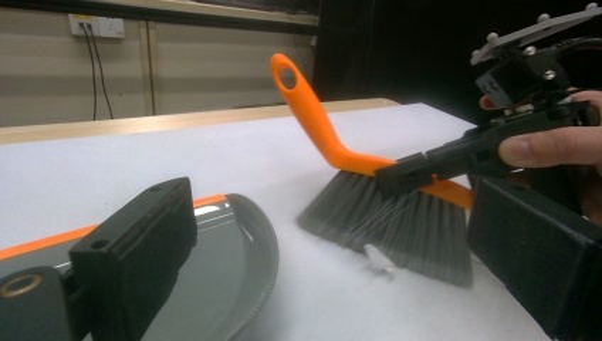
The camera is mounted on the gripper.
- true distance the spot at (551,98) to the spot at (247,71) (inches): 62
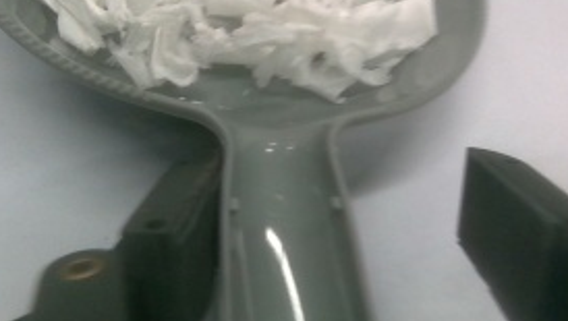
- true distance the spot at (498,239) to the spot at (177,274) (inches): 2
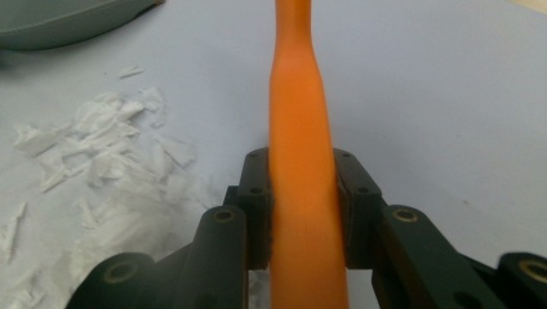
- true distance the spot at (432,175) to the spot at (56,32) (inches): 11
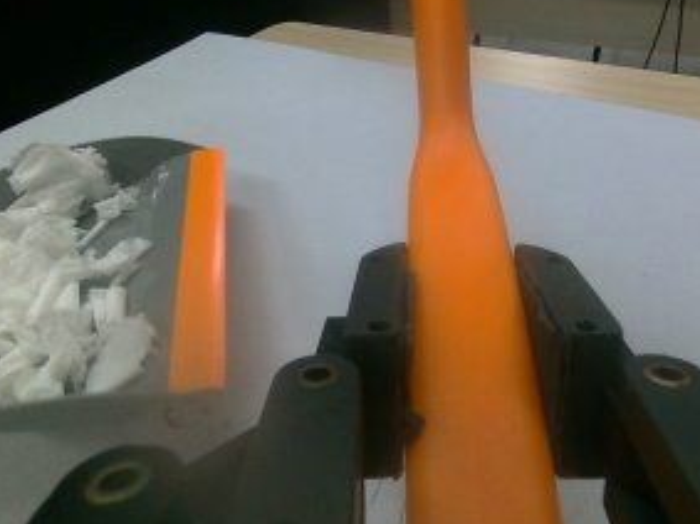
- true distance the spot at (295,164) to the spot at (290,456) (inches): 12
